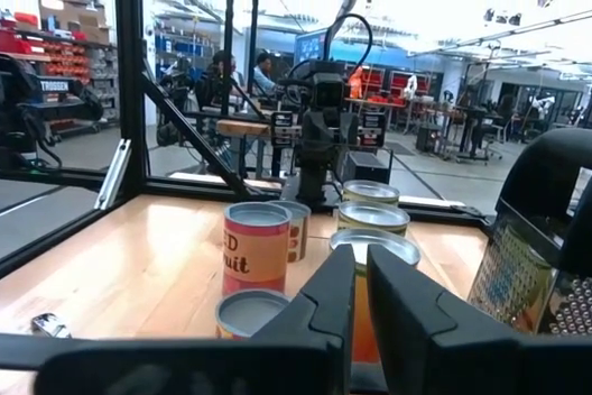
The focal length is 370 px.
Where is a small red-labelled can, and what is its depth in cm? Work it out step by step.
Position in the image: (301, 211)
Edge pixels: (288, 200), (305, 254)
Size in the image = √((305 - 288)² + (254 - 200)²) = 57 px
Real size ≈ 7.1 cm
Distance = focal length · real size / size in the image = 370 · 7.1 / 57 = 46.1 cm
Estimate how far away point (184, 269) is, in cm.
48.3
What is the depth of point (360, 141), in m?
0.602
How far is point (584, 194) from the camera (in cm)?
19.2
